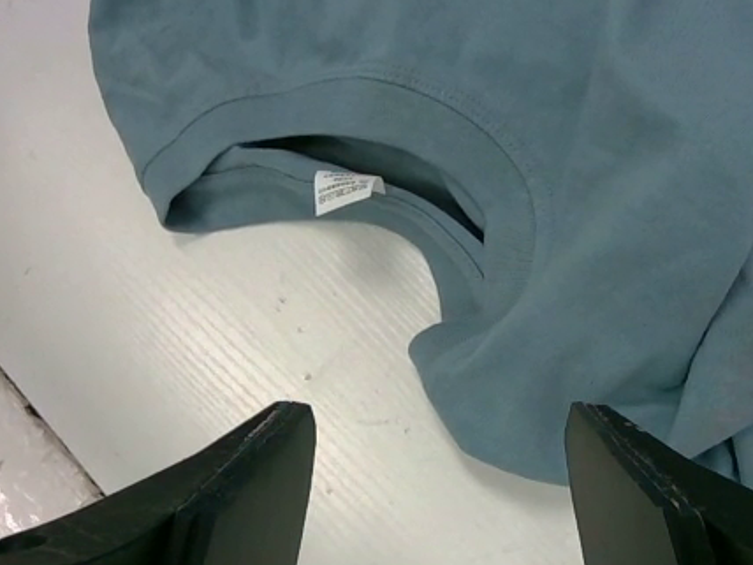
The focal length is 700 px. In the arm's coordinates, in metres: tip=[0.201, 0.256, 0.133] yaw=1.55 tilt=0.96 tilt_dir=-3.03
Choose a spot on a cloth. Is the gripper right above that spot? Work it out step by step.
Cloth: at (687, 182)
Where the gripper would land: (491, 405)
Gap right in the picture ~ 0.062 m
Gap up in the picture ~ 0.063 m
Picture right, in the arm's axes = (cos(yaw), sin(yaw)) = (cos(1.55), sin(1.55)) = (0.021, 1.000)
Picture up, in the arm's axes = (-sin(yaw), cos(yaw)) = (-1.000, 0.021)
Move = gap right * picture right + gap up * picture up = 0.062 * (0.021, 1.000) + 0.063 * (-1.000, 0.021) = (-0.062, 0.063) m
New position = tip + move = (0.201, 0.256) + (-0.062, 0.063) = (0.139, 0.319) m
Length of the move = sqrt((-0.062)**2 + 0.063**2) = 0.088 m
Lined up (within 0.02 m)? 0.088 >= 0.02, so no
